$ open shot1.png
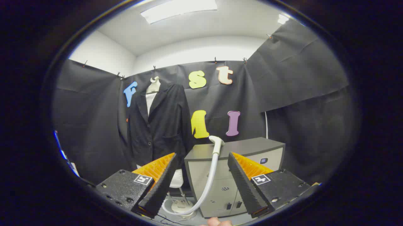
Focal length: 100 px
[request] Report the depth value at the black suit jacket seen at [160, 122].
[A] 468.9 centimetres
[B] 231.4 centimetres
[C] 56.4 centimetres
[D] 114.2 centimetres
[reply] C
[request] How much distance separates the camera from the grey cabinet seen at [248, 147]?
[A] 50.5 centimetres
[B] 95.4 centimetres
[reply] A
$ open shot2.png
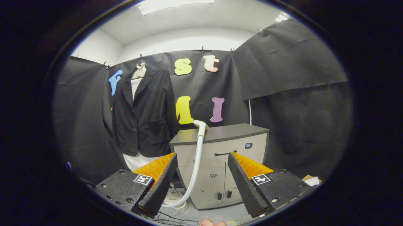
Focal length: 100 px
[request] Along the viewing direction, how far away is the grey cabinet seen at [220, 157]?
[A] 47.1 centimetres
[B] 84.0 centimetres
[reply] A
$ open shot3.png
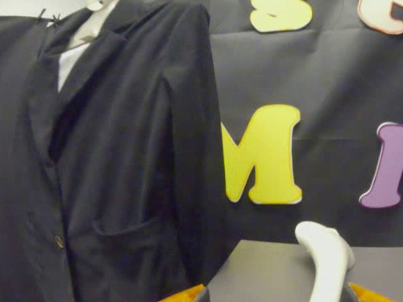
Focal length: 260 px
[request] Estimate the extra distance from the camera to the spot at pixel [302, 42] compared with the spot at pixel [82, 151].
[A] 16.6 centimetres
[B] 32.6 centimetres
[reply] B
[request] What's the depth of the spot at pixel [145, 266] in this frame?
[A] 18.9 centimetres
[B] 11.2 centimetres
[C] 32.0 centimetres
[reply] C
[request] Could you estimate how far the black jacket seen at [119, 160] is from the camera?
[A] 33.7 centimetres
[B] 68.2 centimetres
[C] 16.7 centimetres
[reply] A
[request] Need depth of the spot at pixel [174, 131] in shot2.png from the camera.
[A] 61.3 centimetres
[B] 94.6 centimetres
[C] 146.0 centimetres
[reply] A
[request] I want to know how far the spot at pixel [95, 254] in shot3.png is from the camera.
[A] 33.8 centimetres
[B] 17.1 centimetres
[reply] A
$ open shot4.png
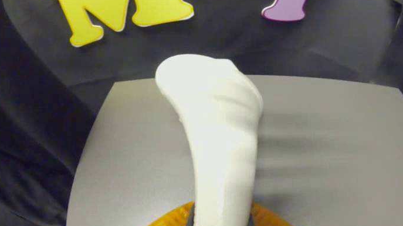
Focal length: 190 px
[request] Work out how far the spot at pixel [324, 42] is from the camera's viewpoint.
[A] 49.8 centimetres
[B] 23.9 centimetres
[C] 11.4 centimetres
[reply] A
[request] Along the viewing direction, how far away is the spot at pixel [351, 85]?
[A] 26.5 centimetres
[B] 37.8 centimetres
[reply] A
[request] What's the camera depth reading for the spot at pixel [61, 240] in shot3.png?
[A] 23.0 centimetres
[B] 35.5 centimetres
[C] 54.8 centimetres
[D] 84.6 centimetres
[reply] B
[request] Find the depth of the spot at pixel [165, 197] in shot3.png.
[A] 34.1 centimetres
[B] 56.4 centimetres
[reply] A
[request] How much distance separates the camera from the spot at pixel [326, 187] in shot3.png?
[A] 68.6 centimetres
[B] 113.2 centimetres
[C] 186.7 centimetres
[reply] A
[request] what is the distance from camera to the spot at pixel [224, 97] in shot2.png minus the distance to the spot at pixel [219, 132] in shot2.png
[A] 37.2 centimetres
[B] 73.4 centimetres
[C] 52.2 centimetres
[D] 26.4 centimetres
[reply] C
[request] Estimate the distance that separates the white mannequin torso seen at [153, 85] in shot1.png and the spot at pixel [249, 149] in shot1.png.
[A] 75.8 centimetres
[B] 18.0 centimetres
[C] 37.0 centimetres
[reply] A
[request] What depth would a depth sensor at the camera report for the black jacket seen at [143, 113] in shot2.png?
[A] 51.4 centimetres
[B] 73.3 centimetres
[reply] A
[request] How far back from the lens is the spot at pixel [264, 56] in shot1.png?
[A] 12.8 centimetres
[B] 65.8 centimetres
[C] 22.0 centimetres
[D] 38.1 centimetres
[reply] B
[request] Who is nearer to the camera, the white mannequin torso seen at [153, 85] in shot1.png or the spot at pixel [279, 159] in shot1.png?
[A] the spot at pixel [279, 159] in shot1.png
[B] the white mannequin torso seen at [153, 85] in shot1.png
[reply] A
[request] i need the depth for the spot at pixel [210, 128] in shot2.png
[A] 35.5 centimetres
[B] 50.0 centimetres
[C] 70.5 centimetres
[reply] C
